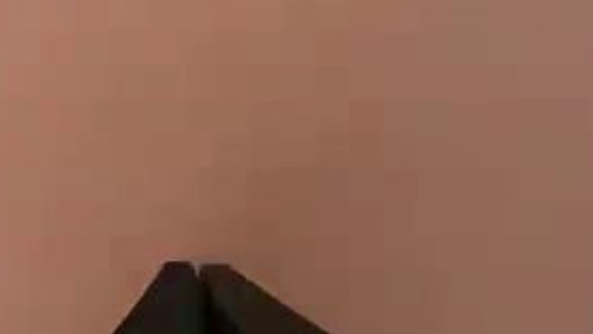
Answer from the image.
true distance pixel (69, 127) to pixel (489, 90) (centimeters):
6.6
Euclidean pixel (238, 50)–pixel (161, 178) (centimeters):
2.4
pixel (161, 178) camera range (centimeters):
11.2
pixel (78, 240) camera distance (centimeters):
11.1
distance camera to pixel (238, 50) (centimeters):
11.4
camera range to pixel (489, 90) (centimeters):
11.4
